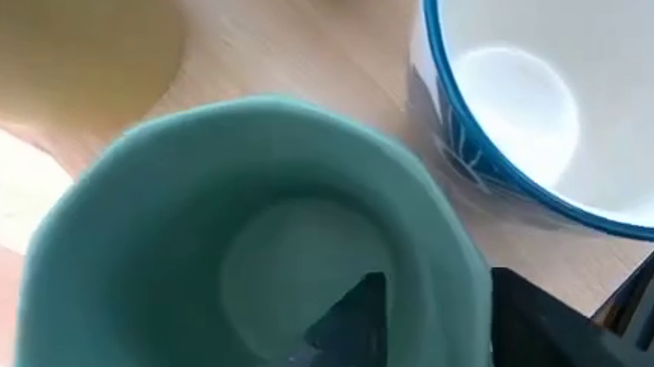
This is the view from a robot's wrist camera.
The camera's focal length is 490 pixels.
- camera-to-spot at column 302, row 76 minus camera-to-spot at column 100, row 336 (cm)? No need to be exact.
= 10
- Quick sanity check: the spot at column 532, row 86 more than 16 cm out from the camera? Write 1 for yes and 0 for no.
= 1
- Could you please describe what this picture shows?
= A close view from above shows a teal green cup and a white cup with a blue rim on a pale wooden surface, with a blurry tan object at the upper left and dark gripper parts at the lower edge.
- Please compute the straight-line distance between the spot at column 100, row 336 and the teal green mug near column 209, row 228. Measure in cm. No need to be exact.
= 4
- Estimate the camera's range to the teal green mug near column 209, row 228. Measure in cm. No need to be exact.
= 14
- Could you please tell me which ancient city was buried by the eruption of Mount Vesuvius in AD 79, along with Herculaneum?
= Pompeii was buried by that eruption.
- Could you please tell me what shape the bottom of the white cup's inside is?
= It is round.
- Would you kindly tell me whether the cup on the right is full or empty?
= It looks empty.
